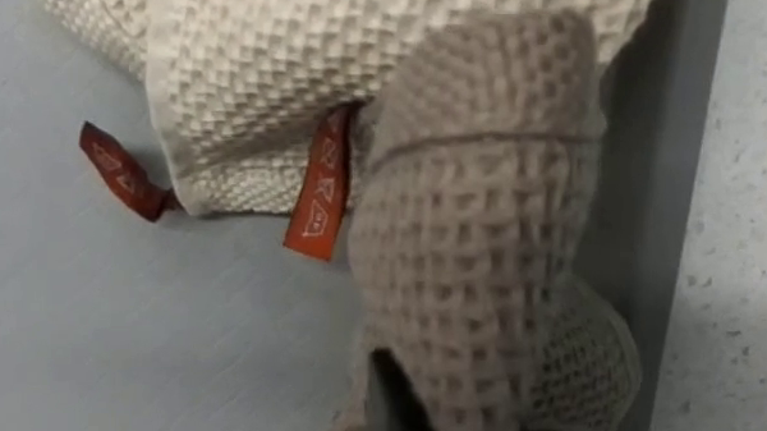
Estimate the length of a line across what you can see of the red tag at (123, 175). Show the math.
Actual size: about 3.2 cm
Edge pixels: (80, 135), (163, 212)
Size in the image = sqrt((163 - 80)^2 + (212 - 135)^2) = 113 px
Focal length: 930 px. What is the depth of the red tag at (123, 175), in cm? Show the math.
Depth = focal length * actual size / size in the image = 930 * 3.2 / 113 = 26.3 cm
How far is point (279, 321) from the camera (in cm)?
28.3
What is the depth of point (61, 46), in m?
0.265
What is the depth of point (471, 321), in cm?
13.7
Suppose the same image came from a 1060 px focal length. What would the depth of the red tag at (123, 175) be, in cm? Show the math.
Depth = focal length * actual size / size in the image = 1060 * 3.2 / 113 = 30.0 cm
